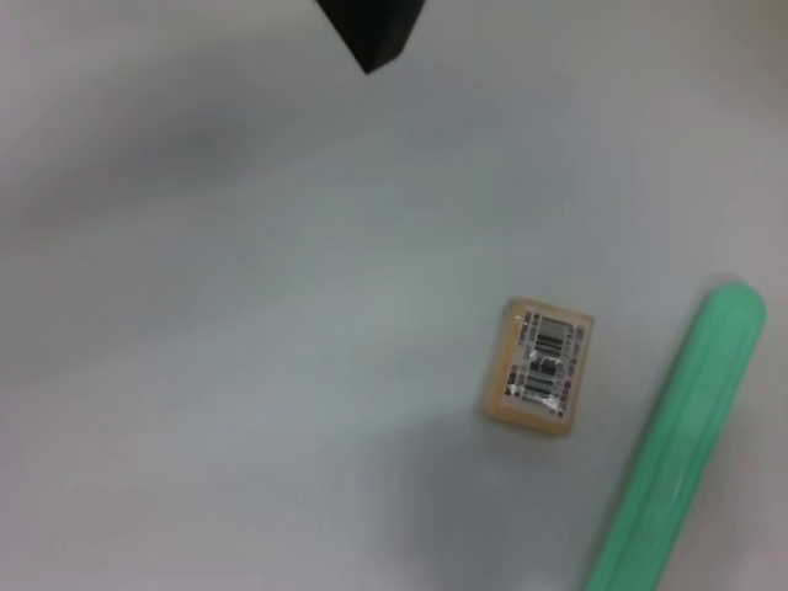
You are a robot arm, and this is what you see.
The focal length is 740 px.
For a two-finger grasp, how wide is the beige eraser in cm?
Around 2.2 centimeters.

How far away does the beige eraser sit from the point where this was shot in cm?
Around 18.9 centimeters.

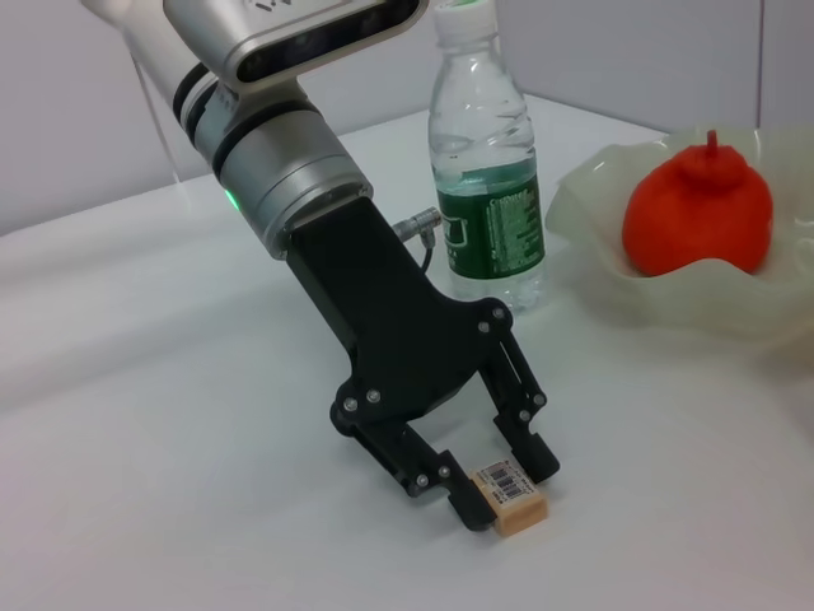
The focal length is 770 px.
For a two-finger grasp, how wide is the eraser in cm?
Around 2.0 centimeters.

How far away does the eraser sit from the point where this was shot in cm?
Around 31.7 centimeters.

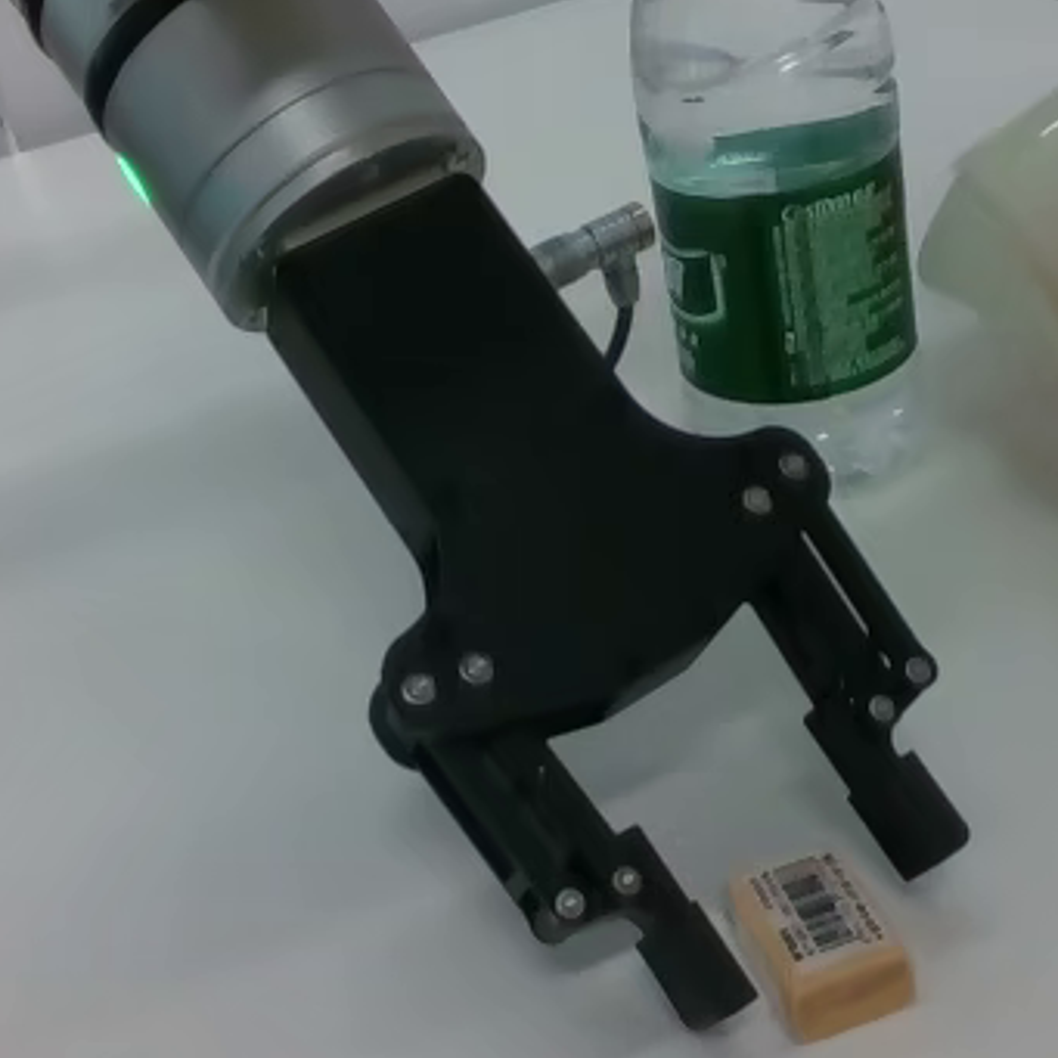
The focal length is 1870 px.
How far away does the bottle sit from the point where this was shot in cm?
Around 41.2 centimeters.

